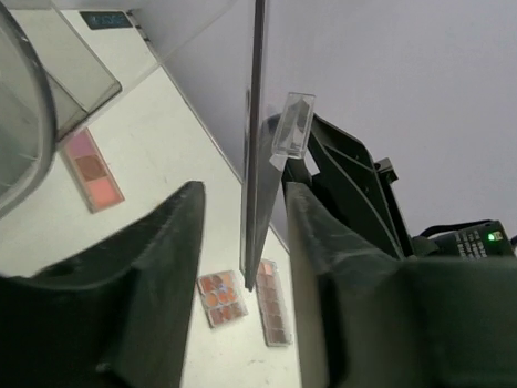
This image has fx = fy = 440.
Input: left or right of the gripper, the pink palette at (89, 167)? Reply in plain English.
Output: I'd say left.
Input: How far ahead of the fingertips, in the direction they point, is the pink palette at (89, 167)? In centimeters, please. Reply in plain English.
Output: Around 21.9 cm to go.
